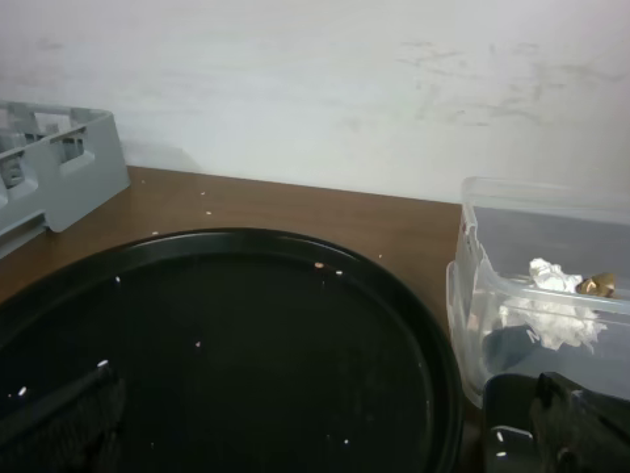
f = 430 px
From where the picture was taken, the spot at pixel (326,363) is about 33.3 cm away.
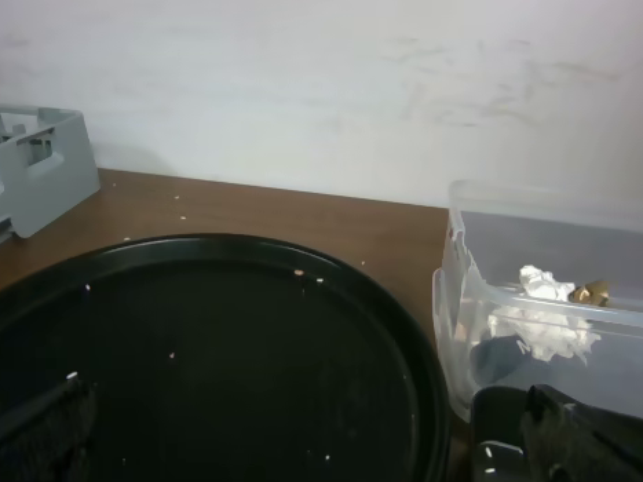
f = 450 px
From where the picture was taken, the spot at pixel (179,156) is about 64.0 cm away.
